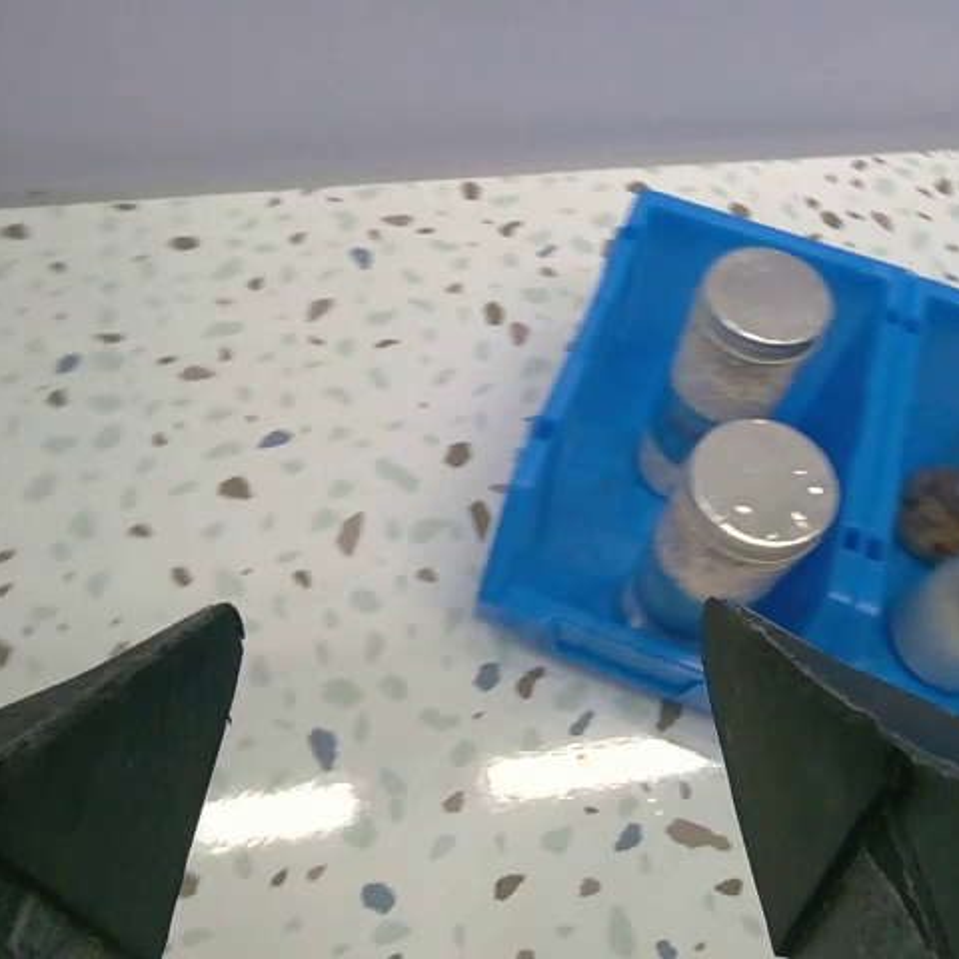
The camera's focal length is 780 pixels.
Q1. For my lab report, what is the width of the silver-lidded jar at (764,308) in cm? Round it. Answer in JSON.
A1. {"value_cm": 5}

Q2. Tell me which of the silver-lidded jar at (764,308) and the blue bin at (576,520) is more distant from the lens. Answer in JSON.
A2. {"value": "blue bin"}

